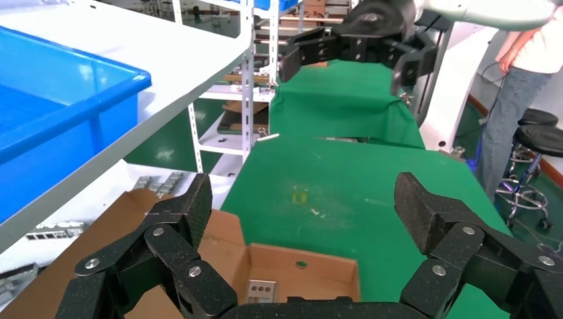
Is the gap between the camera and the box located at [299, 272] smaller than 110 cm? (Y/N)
Y.
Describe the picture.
A black robot gripper faces a green-covered table in a workshop, with an open cardboard box below, a blue bin on a white shelf to the left, and a person standing at the right.
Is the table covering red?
No, the table covering is green.
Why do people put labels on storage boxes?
Labels let people know what's inside without opening each box.
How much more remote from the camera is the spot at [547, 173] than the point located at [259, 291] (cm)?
174.7 cm farther.
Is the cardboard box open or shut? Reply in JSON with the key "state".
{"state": "open"}
